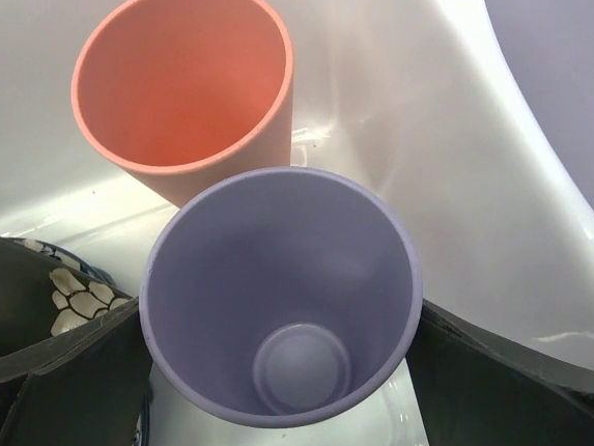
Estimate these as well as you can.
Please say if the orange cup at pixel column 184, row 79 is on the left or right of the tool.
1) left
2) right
1)
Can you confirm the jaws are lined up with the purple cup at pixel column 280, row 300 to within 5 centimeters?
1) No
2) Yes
2)
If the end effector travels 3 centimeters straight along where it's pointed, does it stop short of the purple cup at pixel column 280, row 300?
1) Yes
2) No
2)
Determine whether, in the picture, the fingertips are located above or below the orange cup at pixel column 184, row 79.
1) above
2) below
2)
